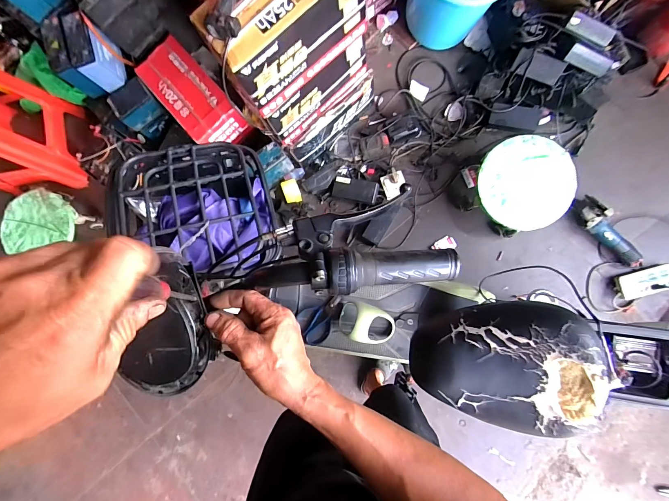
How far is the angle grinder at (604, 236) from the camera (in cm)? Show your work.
Edge pixels: (577, 199), (642, 266)
Real size ≈ 32.6 cm
Size in the image = √((642 − 577)² + (266 − 199)²) = 93 px
Focal length ≈ 320 px
Depth = focal length × real size / size in the image = 320 × 32.6 / 93 = 112.2 cm
